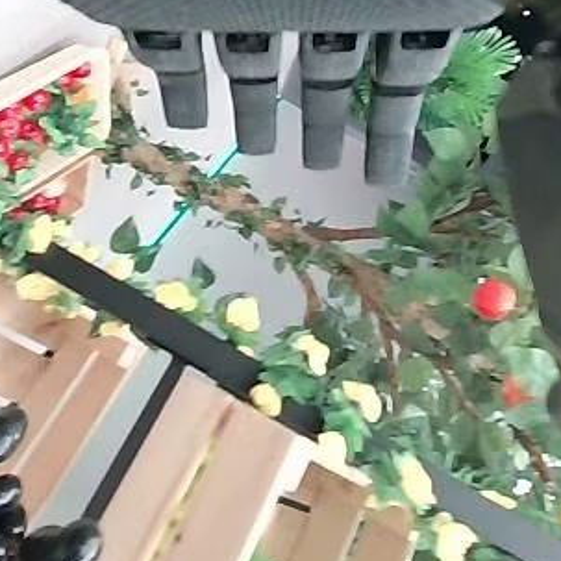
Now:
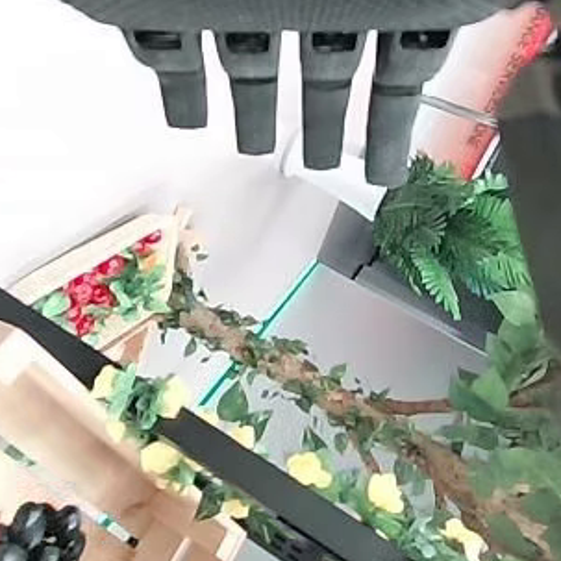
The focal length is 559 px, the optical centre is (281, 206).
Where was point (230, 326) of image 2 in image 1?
[173, 162]
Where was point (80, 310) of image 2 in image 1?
[8, 145]
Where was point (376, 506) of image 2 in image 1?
[235, 325]
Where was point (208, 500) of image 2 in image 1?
[95, 321]
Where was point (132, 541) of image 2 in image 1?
[48, 353]
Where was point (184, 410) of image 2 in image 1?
[53, 245]
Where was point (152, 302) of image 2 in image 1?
[88, 138]
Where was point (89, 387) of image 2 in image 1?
out of view
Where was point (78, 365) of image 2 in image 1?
out of view
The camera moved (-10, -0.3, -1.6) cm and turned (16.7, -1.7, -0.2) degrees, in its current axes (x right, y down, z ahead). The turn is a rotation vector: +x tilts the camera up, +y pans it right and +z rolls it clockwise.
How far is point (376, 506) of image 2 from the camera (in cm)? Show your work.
In image 1: (235, 325)
Lens distortion: small
With the camera's turn undone = (235, 325) rotated by (-16.7, 1.7, 0.2) degrees = (247, 512)
Shift in x = 247 - 376 = -129 px
Pixels from centre = 247 - 281 = -34 px
Depth = (focal length * move right - pixels from centre * move ahead) / shift = (559 * (-10) - (-34) * (-1.6)) / (-129) = (-5590 - 54.4) / (-129) = -5644.4 / (-129) = 43.8 cm
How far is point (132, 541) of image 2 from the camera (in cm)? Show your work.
In image 1: (48, 353)
Lens distortion: small
With the camera's turn undone = (48, 353) rotated by (-16.7, 1.7, 0.2) degrees = (37, 543)
Shift in x = 37 - 132 = -95 px
Pixels from centre = 37 - 281 = -244 px
Depth = (focal length * move right - pixels from centre * move ahead) / shift = (559 * (-10) - (-244) * (-1.6)) / (-95) = (-5590 - 390.4) / (-95) = -5980.4 / (-95) = 63.0 cm
